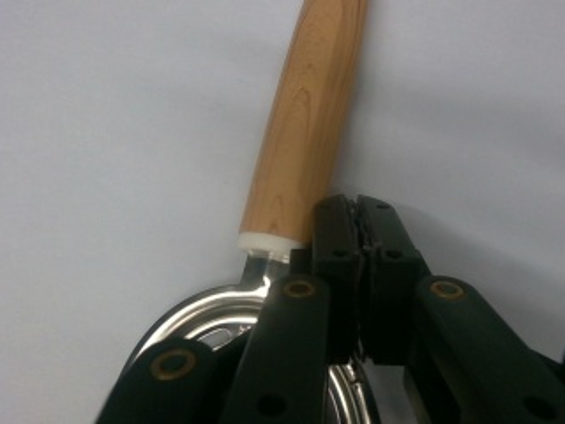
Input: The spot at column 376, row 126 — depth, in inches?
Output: 4.8 in
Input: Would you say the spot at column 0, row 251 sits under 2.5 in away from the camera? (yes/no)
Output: no
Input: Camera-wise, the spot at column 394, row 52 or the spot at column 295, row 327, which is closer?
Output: the spot at column 295, row 327
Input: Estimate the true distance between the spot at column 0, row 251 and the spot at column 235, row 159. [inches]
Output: 3.3 in
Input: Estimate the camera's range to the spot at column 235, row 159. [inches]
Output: 5.0 in
